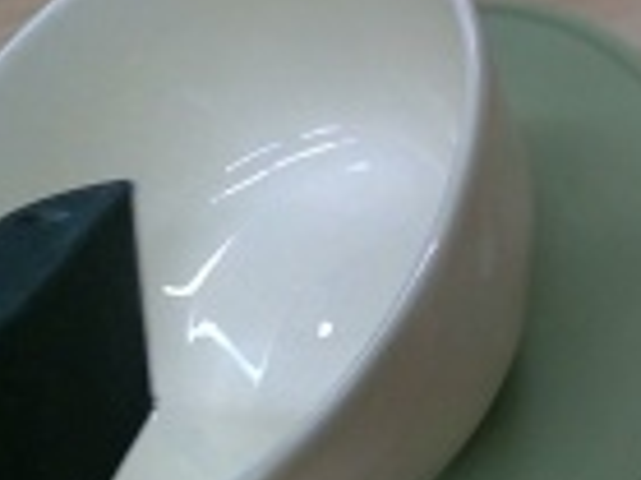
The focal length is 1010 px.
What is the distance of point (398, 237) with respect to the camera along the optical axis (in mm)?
211

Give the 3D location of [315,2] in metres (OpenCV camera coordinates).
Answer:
(0.000, -0.047, 0.196)

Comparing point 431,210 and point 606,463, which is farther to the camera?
point 431,210

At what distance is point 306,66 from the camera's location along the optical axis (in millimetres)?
210

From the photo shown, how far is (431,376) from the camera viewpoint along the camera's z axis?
0.462 ft

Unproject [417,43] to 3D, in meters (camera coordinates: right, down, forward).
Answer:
(0.019, -0.038, 0.190)

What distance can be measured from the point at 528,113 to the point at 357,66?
38mm

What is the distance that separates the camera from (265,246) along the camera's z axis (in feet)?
0.741

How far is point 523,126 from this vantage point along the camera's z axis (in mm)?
208

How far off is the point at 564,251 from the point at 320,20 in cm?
6.6

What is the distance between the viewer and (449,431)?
0.157m

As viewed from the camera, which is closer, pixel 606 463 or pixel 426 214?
pixel 606 463

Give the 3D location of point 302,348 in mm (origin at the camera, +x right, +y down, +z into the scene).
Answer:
(-3, 22, 213)

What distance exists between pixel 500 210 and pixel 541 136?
0.200ft

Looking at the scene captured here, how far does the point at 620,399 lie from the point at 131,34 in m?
0.121

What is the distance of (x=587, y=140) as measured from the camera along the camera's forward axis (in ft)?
0.645

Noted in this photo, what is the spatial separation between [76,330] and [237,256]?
13.9cm

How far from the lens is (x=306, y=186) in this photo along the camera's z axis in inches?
8.85

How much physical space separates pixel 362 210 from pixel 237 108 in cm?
3.5

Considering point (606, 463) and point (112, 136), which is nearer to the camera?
point (606, 463)

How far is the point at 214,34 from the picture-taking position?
20.9 centimetres
